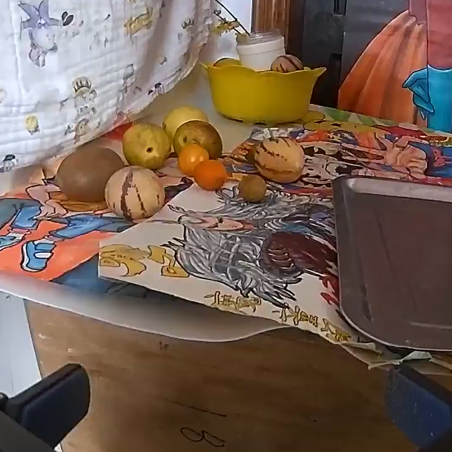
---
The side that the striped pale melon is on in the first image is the left.
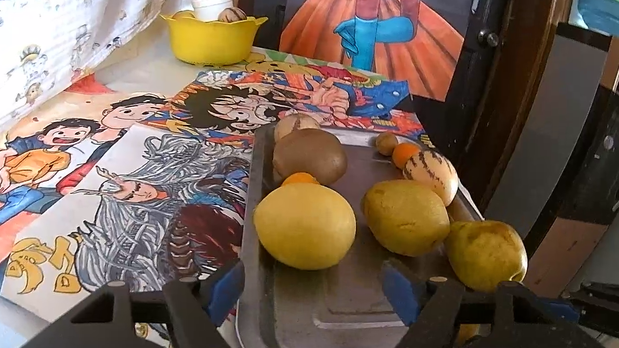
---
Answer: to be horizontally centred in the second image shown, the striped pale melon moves left.
